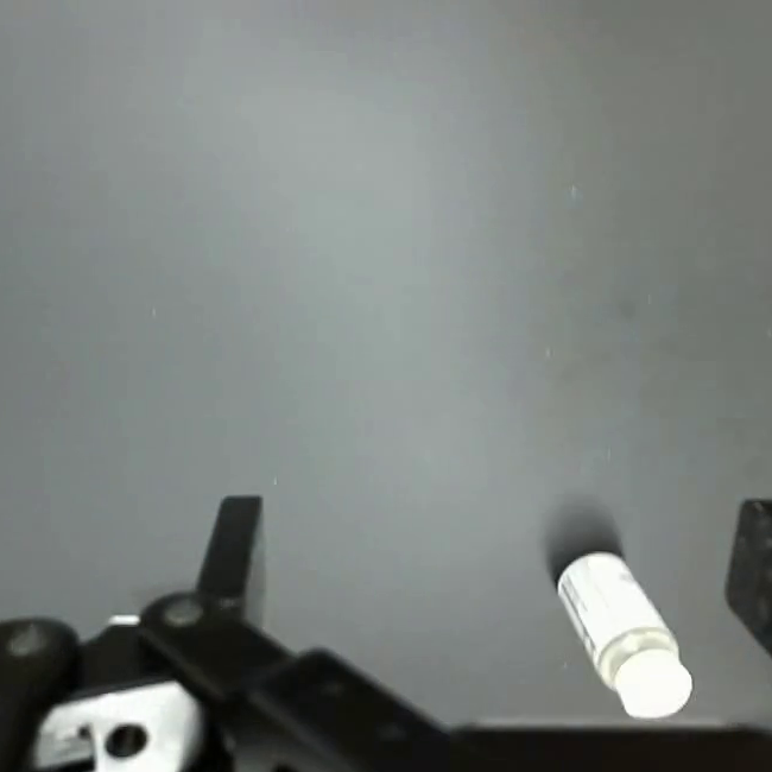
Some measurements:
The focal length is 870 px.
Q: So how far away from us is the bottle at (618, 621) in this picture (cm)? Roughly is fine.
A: Around 54 centimeters.
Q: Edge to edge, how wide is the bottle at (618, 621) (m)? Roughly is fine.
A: Best guess: 0.05 meters.
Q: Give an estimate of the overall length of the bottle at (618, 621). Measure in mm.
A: I'd guess 115 millimeters.
